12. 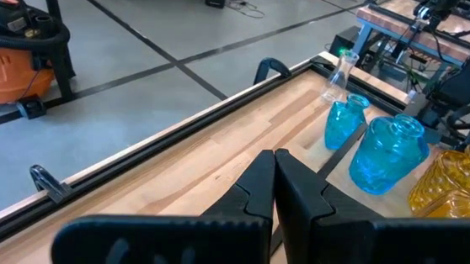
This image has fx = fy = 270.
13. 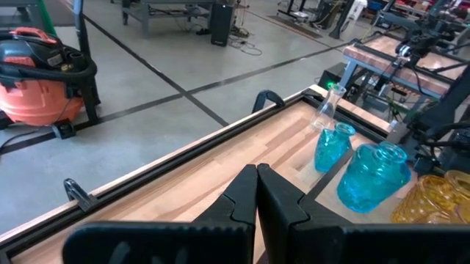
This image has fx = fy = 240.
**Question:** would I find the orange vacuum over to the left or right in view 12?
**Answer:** left

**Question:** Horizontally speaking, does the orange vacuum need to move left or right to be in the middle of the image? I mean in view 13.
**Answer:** right

